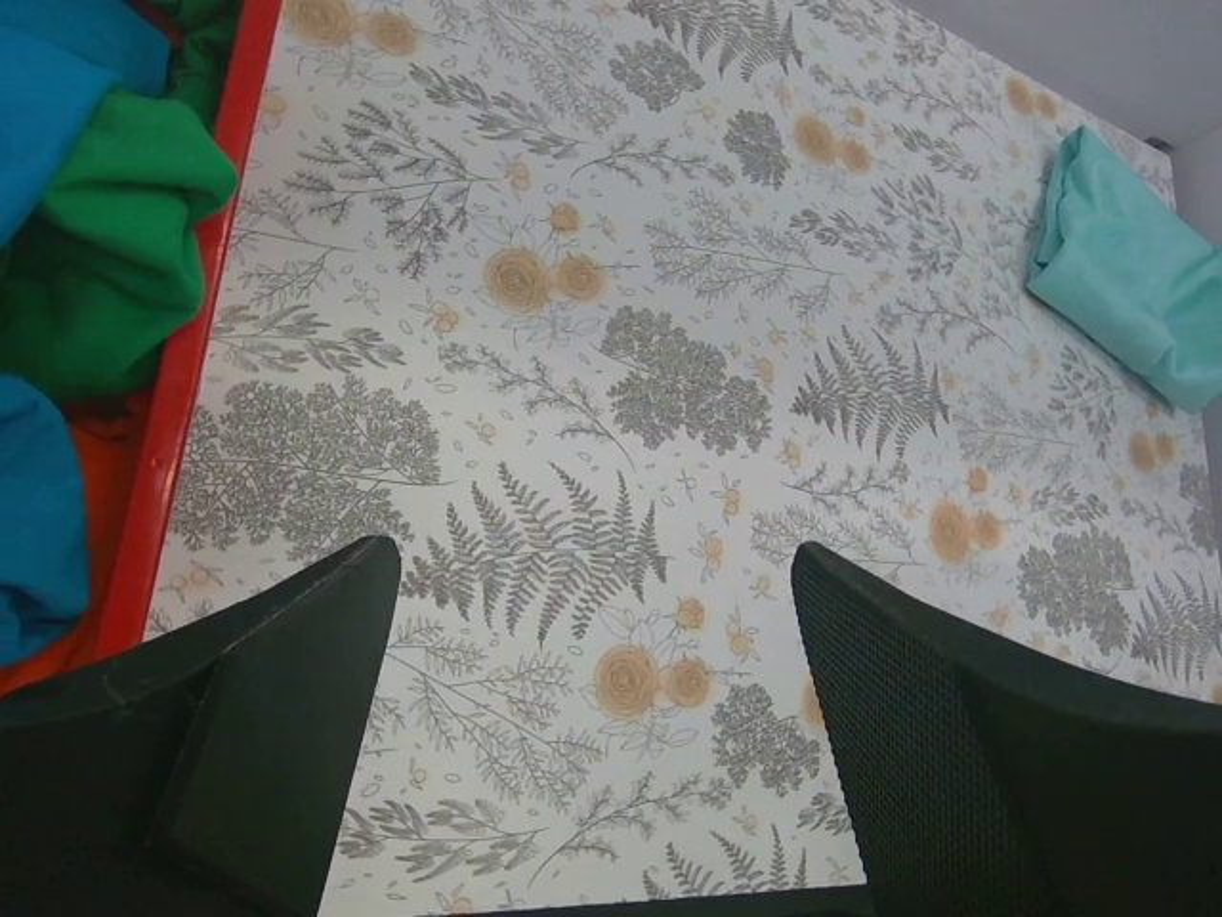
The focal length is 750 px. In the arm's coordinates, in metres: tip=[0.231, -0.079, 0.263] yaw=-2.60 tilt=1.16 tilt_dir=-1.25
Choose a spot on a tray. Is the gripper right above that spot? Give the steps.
Tray: pixel (176, 402)
Going straight down, the gripper lands at: (363, 605)
Error right in the image ≈ -0.086 m
Error up in the image ≈ 0.068 m
Image right, in the arm's axes = (cos(yaw), sin(yaw)) = (cos(-2.60), sin(-2.60)) = (-0.857, -0.516)
Image up, in the arm's axes = (-sin(yaw), cos(yaw)) = (0.516, -0.857)
Move = error right · image right + error up · image up = -0.086 · (-0.857, -0.516) + 0.068 · (0.516, -0.857) = (0.109, -0.014) m
New position = tip + move = (0.231, -0.079) + (0.109, -0.014) = (0.340, -0.093) m
Length of the move = √(0.109² + (-0.014)²) = 0.110 m
Lined up (within 0.02 m)? 0.110 ≥ 0.02, so no
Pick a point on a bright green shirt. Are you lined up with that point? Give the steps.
Bright green shirt: pixel (105, 251)
Going straight down, the gripper lands at: (363, 605)
Error right in the image ≈ -0.112 m
Error up in the image ≈ 0.111 m
Image right, in the arm's axes = (cos(yaw), sin(yaw)) = (cos(-2.60), sin(-2.60)) = (-0.857, -0.516)
Image up, in the arm's axes = (-sin(yaw), cos(yaw)) = (0.516, -0.857)
Move = error right · image right + error up · image up = -0.112 · (-0.857, -0.516) + 0.111 · (0.516, -0.857) = (0.153, -0.037) m
New position = tip + move = (0.231, -0.079) + (0.153, -0.037) = (0.384, -0.116) m
Length of the move = √(0.153² + (-0.037)²) = 0.157 m
Lined up (within 0.02 m)? 0.157 ≥ 0.02, so no
